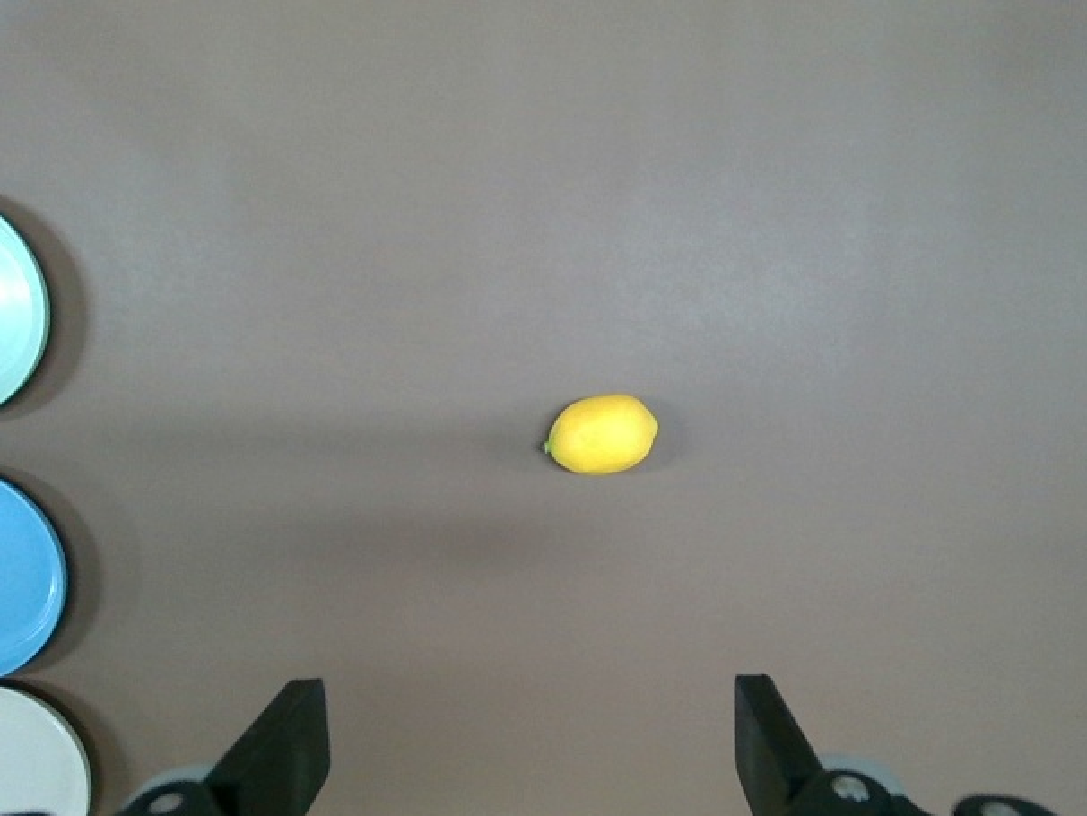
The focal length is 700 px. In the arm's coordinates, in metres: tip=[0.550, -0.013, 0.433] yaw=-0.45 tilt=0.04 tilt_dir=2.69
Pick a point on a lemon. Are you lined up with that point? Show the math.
Lemon: at (603, 434)
Where the gripper would land: (580, 453)
Gap right in the picture ≈ 0.017 m
Gap up in the picture ≈ 0.015 m
Picture right, in the arm's axes = (cos(yaw), sin(yaw)) = (cos(-0.45), sin(-0.45)) = (0.900, -0.435)
Picture up, in the arm's axes = (-sin(yaw), cos(yaw)) = (0.435, 0.900)
Move = gap right · picture right + gap up · picture up = 0.017 · (0.900, -0.435) + 0.015 · (0.435, 0.900) = (0.022, 0.006) m
Target = tip + move = (0.550, -0.013) + (0.022, 0.006) = (0.572, -0.007) m
Distance to move = √(0.022² + 0.006²) = 0.023 m
Lined up (within 0.02 m)? 0.023 ≥ 0.02, so no
